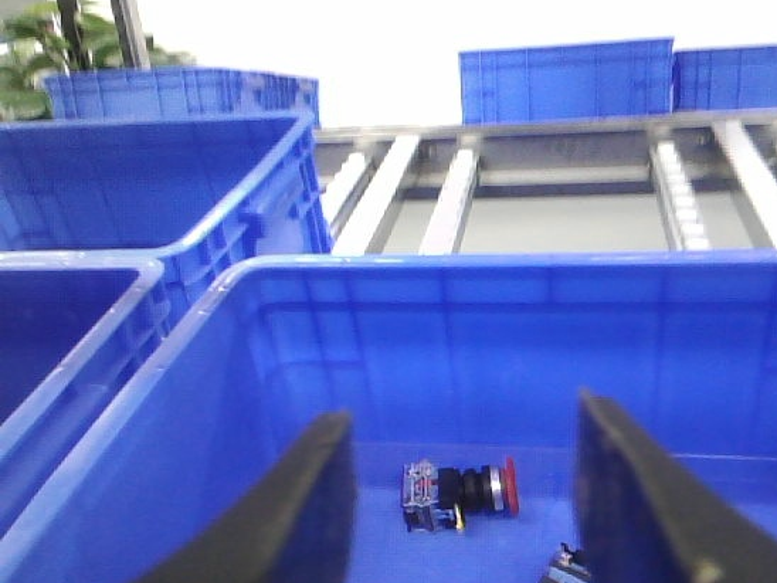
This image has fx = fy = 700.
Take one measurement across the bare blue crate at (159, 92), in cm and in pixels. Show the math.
Physical size ≈ 75.3 cm
Edge pixels: (47, 90), (316, 98)
Apparent size = √((316 − 47)² + (98 − 90)²) = 269 px
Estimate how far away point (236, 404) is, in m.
0.45
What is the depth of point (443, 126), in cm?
115.7
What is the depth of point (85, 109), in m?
1.65
